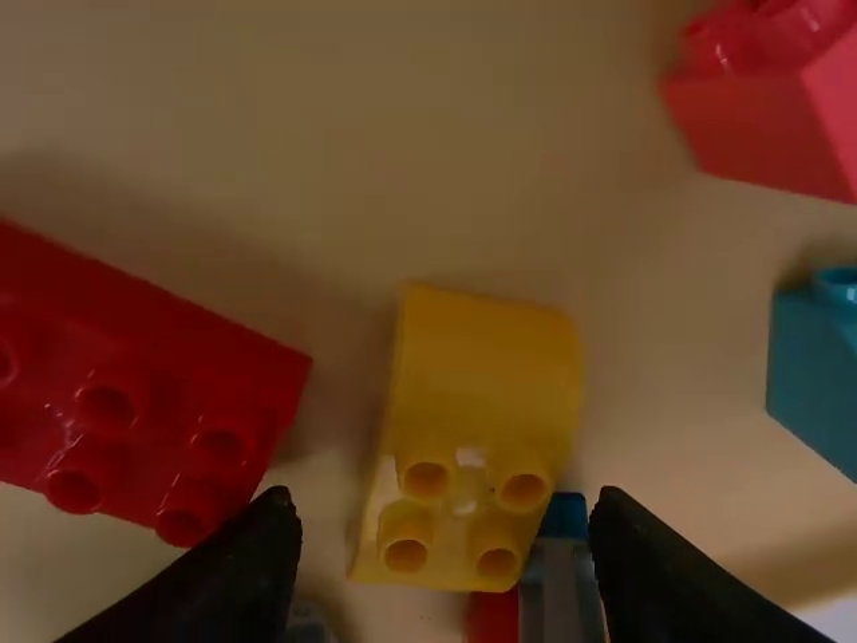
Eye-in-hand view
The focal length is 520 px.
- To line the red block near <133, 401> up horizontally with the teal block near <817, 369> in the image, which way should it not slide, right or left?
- Left.
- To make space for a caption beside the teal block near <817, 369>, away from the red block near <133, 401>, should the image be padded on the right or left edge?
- Right.
